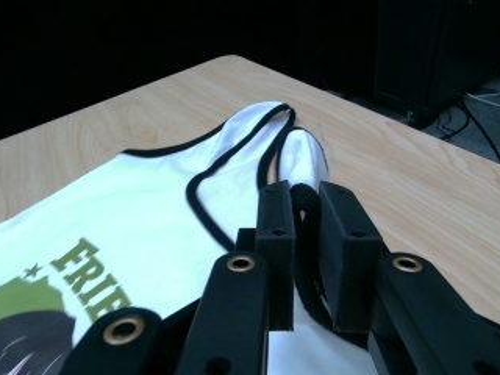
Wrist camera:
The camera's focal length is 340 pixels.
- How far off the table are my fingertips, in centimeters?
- approximately 10.9 cm
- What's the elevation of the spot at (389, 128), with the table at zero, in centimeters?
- approximately 0.0 cm
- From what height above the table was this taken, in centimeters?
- approximately 18.8 cm
